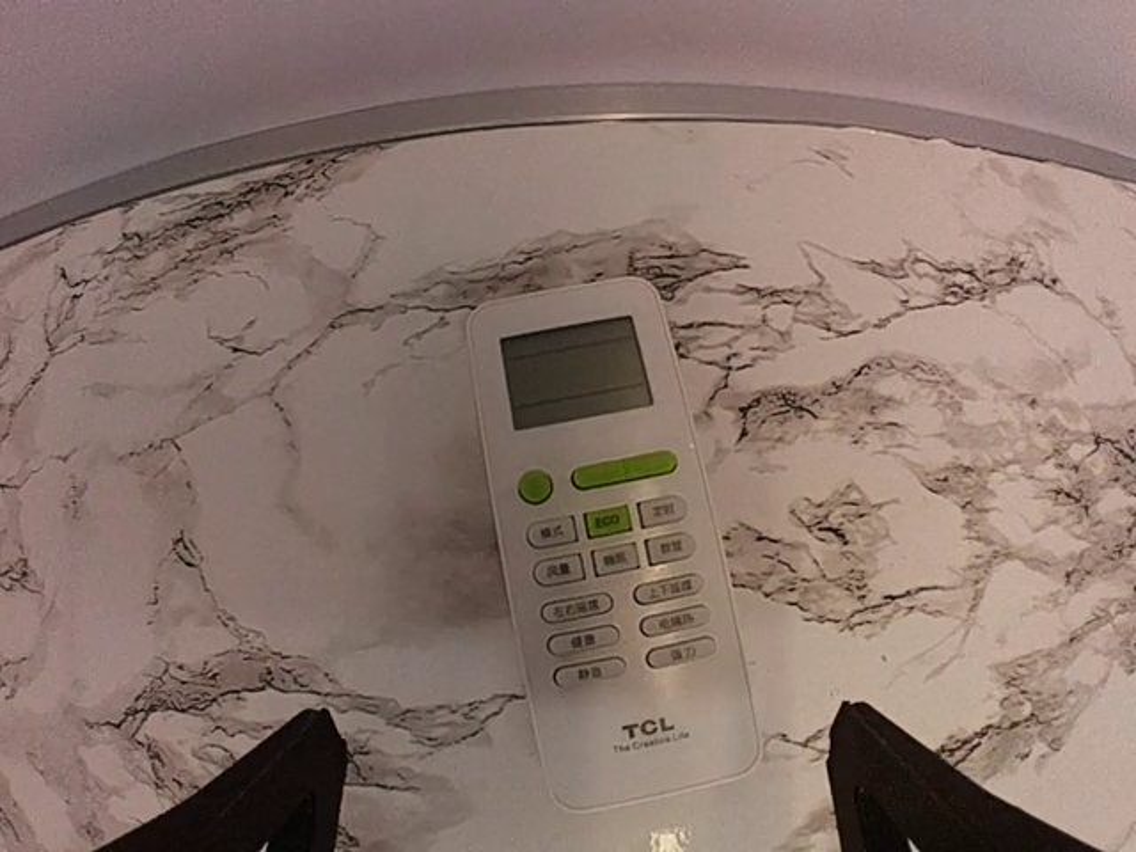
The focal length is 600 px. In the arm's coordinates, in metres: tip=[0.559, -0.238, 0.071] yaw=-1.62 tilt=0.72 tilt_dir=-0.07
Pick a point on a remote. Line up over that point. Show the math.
Remote: pixel (616, 577)
Where the gripper would land: (583, 710)
Offset right in the image ≈ 0.008 m
Offset up in the image ≈ 0.033 m
Image right, in the arm's axes = (cos(yaw), sin(yaw)) = (cos(-1.62), sin(-1.62)) = (-0.049, -0.999)
Image up, in the arm's axes = (-sin(yaw), cos(yaw)) = (0.999, -0.049)
Move = offset right × image right + offset up × image up = 0.008 × (-0.049, -0.999) + 0.033 × (0.999, -0.049) = (0.033, -0.010) m
Target = tip + move = (0.559, -0.238) + (0.033, -0.010) = (0.592, -0.248) m
Distance to move = √(0.033² + (-0.010)²) = 0.034 m
Lined up already (within 0.02 m)? 0.034 ≥ 0.02, so no
